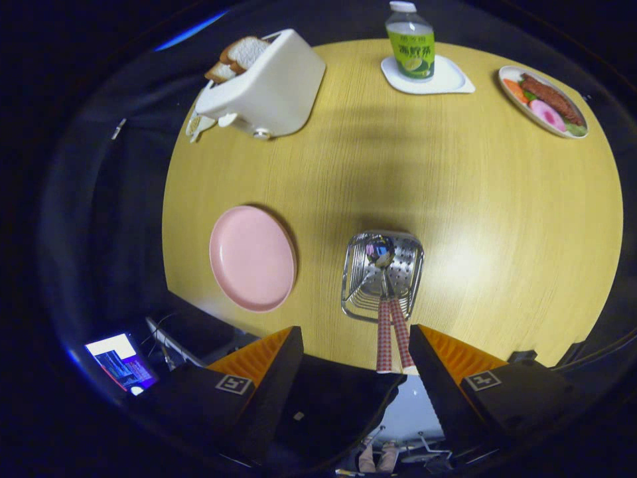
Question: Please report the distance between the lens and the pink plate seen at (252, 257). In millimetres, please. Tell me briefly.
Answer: The camera is 393 mm from the pink plate seen at (252, 257).

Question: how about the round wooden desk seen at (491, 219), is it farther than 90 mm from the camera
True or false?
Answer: True

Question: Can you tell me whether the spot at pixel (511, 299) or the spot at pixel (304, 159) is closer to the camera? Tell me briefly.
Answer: the spot at pixel (511, 299)

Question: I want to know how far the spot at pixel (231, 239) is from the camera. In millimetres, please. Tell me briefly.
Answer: The depth is 408 mm.

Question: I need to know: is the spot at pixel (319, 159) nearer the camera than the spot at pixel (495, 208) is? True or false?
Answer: False

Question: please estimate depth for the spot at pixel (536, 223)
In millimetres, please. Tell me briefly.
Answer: I'd estimate 186 mm.

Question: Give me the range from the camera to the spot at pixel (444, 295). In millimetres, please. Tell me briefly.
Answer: I'd say 252 mm.

